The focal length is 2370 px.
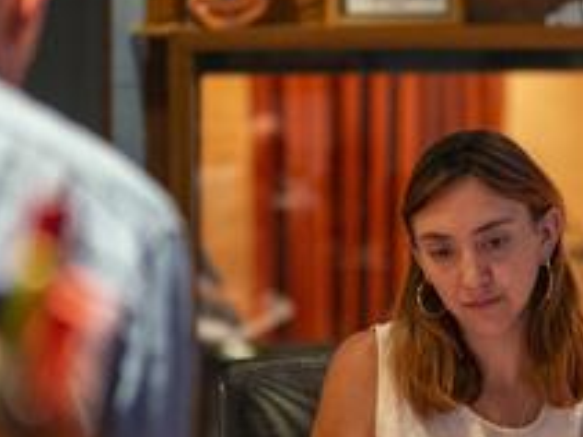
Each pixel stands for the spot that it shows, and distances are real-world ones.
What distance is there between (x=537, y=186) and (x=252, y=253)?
3.18 meters

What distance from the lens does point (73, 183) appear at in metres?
1.67

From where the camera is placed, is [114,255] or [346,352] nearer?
[114,255]

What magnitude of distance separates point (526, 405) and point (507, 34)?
9.85 ft

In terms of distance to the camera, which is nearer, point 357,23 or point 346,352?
point 346,352

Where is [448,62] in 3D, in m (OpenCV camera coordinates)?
(0.43, -0.43, 6.55)

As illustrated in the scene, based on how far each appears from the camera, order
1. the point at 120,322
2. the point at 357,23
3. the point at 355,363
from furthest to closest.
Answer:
1. the point at 357,23
2. the point at 355,363
3. the point at 120,322

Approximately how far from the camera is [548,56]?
653cm

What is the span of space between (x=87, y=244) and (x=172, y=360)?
0.33 feet

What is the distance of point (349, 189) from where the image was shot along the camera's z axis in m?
6.65

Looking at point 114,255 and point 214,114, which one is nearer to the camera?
point 114,255

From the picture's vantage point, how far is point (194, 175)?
6.46 meters

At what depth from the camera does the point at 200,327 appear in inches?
254

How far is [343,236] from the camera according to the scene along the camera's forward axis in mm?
6642

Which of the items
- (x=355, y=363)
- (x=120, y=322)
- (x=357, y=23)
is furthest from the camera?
(x=357, y=23)

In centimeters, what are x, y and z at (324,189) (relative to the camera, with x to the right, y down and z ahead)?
(9, -8, 664)

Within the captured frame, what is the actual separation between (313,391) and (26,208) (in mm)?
1968

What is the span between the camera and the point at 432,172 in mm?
3394

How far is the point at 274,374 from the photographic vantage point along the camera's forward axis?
11.6 ft

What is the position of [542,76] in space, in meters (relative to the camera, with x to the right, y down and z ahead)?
(0.70, -0.40, 6.57)

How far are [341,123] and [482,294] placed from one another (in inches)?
129

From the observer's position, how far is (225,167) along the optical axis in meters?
6.56

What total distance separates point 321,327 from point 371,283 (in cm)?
19
